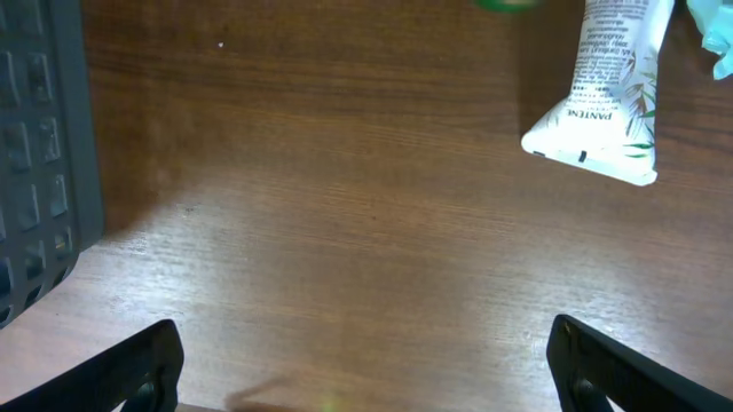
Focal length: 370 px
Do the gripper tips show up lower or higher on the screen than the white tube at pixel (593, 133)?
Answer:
Lower.
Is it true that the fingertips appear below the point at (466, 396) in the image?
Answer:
No.
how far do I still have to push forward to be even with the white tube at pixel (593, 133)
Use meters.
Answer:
0.131 meters.
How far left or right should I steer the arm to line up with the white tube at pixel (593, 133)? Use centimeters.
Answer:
Right: 12.6 centimeters.
